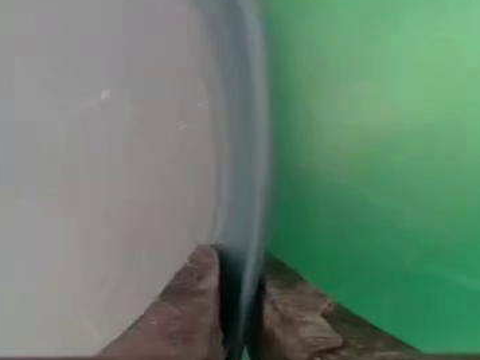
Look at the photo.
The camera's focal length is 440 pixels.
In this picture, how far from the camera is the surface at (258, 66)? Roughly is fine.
117 mm.

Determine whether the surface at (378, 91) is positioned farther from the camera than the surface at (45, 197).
No.

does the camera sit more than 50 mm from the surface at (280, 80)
Yes.

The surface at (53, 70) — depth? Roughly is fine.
127 mm.

